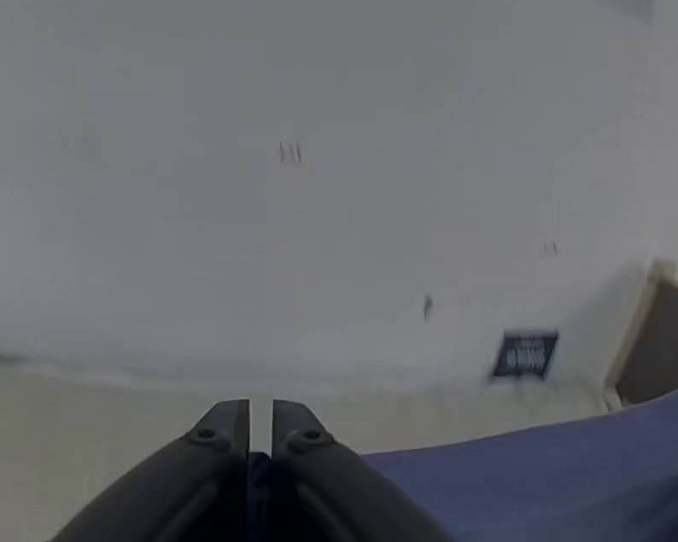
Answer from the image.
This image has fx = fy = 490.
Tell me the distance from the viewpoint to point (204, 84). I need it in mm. 736 mm
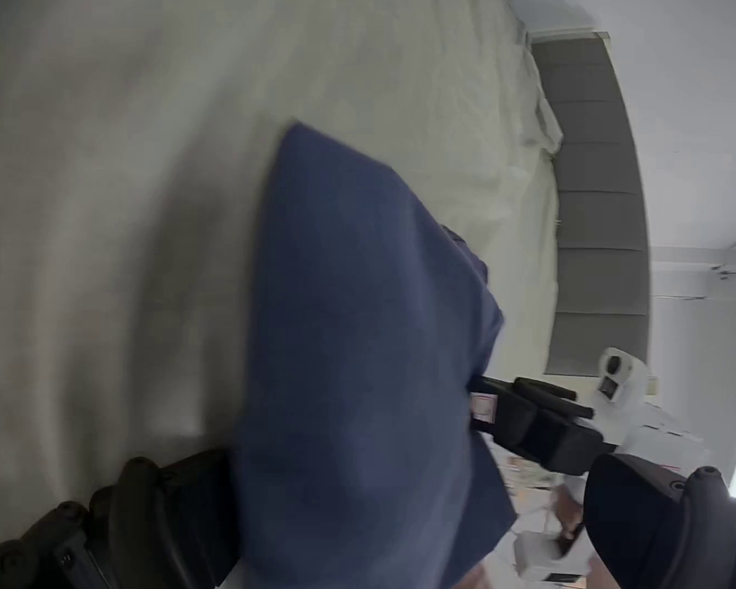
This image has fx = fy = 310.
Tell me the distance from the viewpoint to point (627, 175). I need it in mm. 579 mm
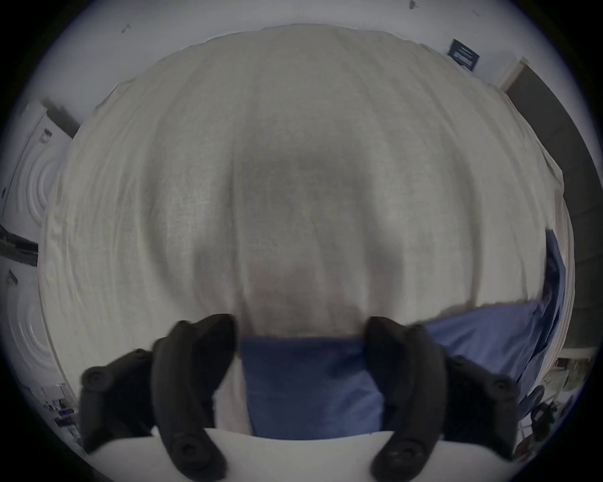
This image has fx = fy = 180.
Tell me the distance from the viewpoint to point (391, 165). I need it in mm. 124 mm
